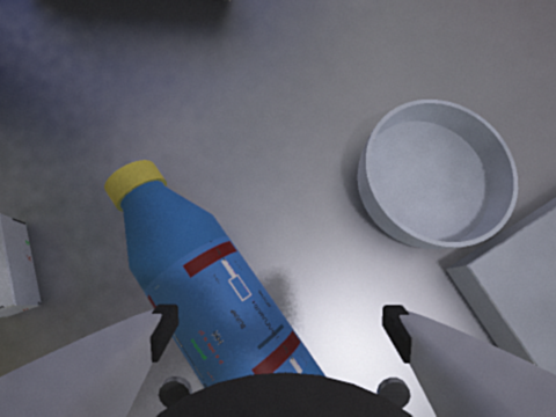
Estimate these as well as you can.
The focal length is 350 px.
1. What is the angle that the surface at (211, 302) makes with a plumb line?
88°.
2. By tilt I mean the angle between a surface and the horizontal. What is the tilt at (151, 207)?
24°.
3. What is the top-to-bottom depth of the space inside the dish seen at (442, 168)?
20mm.
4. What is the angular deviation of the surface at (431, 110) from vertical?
3°.
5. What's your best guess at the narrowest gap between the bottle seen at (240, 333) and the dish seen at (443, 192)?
82mm.
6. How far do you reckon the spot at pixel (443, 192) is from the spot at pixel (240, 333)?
162mm.
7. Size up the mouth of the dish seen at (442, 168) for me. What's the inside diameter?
91mm.
